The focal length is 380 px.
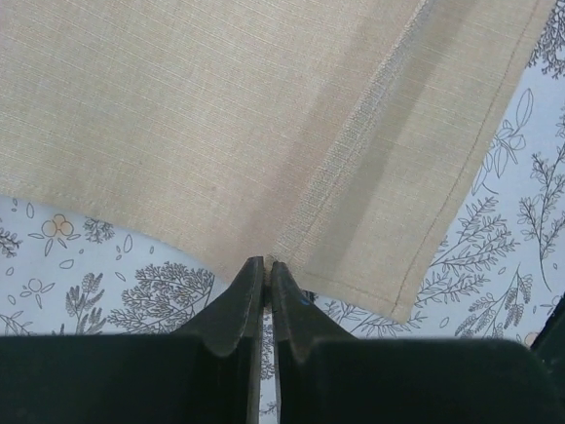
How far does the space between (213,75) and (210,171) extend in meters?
0.050

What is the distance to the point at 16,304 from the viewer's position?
0.725ft

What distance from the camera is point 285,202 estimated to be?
0.212 m

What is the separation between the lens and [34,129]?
0.637ft

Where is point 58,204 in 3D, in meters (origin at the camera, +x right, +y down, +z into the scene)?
(-0.123, -0.004, 0.205)

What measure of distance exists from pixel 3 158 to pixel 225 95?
0.121 meters

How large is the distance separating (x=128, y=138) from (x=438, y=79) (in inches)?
6.73

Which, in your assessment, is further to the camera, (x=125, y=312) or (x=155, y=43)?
(x=125, y=312)

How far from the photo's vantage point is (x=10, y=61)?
0.185 metres

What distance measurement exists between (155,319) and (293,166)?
12.4 cm

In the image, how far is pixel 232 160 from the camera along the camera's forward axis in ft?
0.689

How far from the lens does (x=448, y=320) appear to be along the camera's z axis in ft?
0.791

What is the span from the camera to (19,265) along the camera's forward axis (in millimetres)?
217

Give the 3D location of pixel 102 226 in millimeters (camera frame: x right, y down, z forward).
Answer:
(-103, 8, 215)

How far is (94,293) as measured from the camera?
223 mm

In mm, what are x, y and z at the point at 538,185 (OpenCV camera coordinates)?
(150, -15, 227)

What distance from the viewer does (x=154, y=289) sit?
8.84 inches

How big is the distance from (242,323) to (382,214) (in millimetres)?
156

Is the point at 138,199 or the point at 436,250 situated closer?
the point at 138,199

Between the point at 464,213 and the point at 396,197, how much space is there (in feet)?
0.141

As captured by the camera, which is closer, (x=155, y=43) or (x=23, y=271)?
(x=155, y=43)
